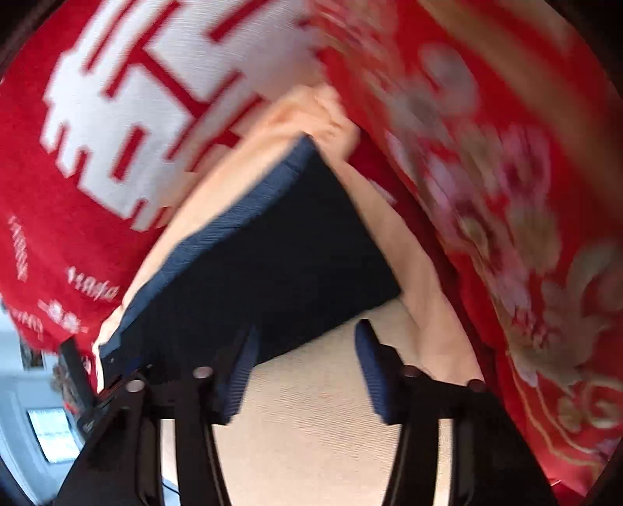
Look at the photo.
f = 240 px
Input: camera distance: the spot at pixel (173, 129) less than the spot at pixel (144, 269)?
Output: Yes.
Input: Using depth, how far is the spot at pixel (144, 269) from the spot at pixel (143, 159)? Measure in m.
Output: Straight line: 0.217 meters.
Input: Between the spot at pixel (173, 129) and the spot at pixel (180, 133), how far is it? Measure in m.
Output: My estimate is 0.009 meters.
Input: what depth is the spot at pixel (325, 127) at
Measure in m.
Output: Its depth is about 0.177 meters.
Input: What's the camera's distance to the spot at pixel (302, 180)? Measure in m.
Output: Depth: 0.176 meters.
